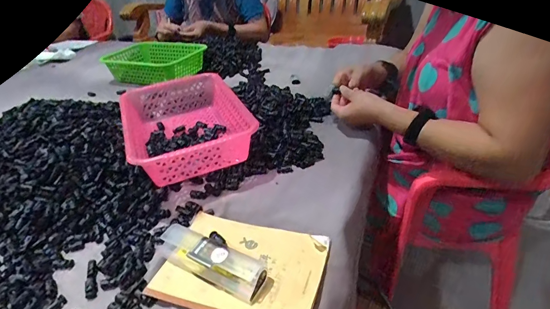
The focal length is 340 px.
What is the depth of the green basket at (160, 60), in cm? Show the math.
Opposite edges: (100, 62), (203, 62)
Actual span: about 33.6 cm
Span in pixels = 203 - 100 = 103 px
Distance = focal length * actual span / span in pixels = 340 * 33.6 / 103 = 110.9 cm
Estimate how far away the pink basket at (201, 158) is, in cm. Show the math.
Opposite edges: (125, 153), (259, 122)
Actual span: about 27.3 cm
Span in pixels = sqrt((259 - 125)^2 + (153 - 122)^2) = 138 px
Distance = focal length * actual span / span in pixels = 340 * 27.3 / 138 = 67.3 cm
